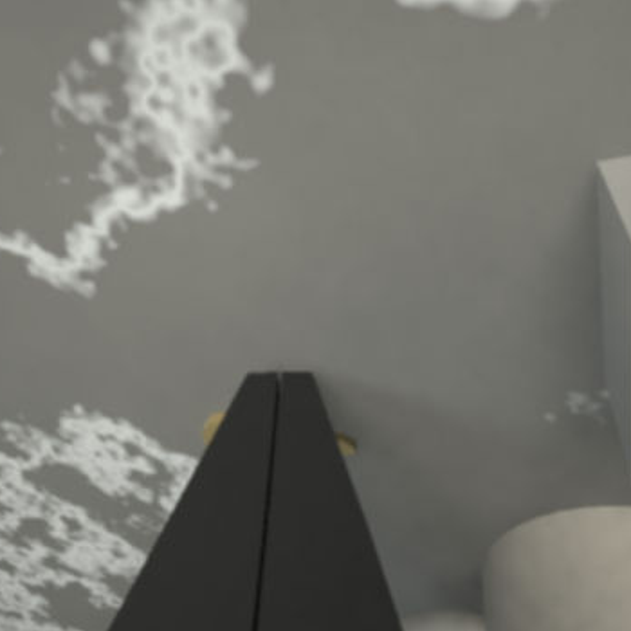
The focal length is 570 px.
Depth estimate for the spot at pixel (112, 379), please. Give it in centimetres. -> 15.9
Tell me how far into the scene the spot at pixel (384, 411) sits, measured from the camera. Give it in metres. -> 0.144
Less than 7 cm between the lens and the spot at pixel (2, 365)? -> No
